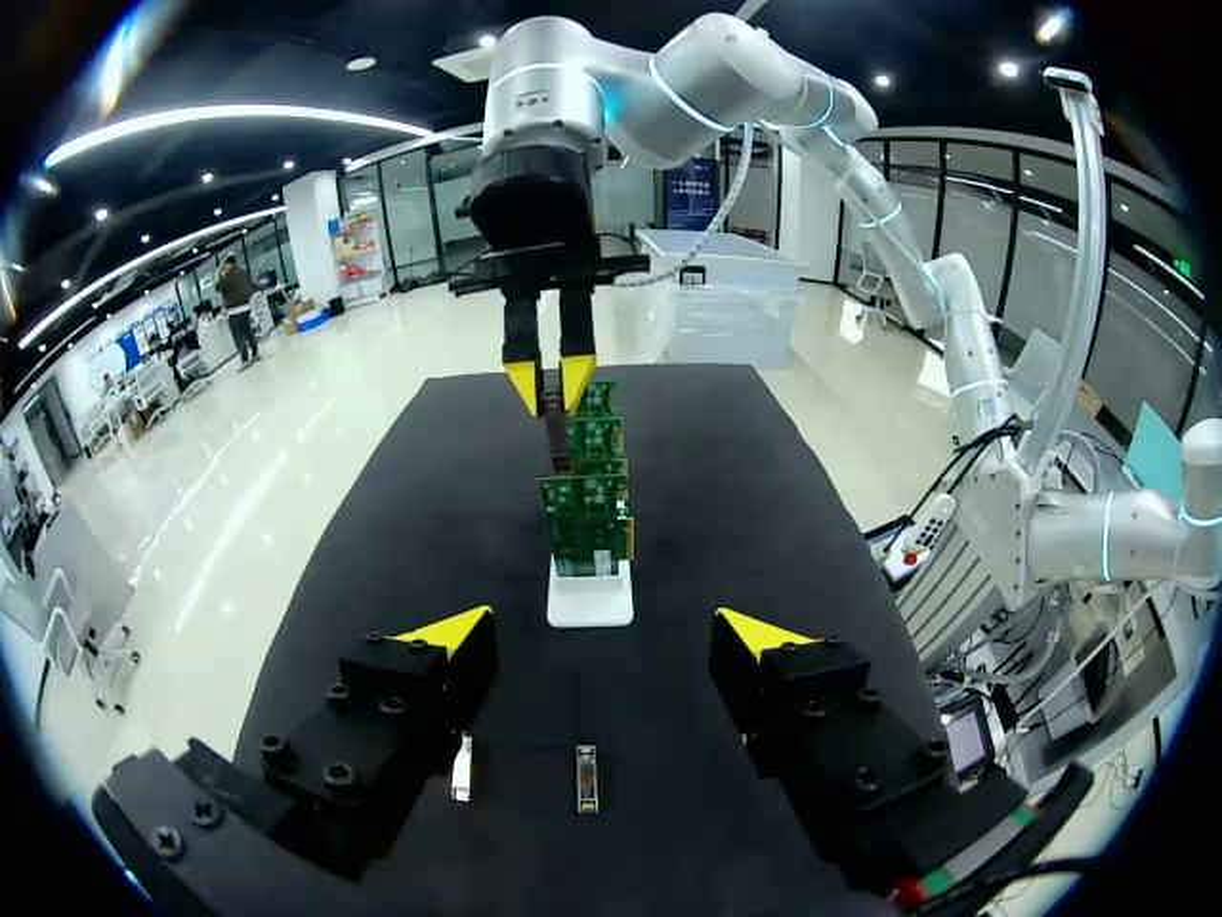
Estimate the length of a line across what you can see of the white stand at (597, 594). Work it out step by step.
True size ≈ 7.9 cm
Opposite edges: (548, 594), (631, 594)
Apparent size = 631 − 548 = 83 px
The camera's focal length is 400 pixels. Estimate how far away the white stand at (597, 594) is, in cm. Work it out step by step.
Distance from the camera = focal length × true size / apparent size = 400 × 7.9 / 83 = 38.1 cm
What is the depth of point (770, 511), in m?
0.464
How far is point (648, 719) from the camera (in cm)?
27.8
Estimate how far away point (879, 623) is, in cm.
32.3
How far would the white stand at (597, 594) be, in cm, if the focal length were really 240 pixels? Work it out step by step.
Distance from the camera = focal length × true size / apparent size = 240 × 7.9 / 83 = 22.8 cm
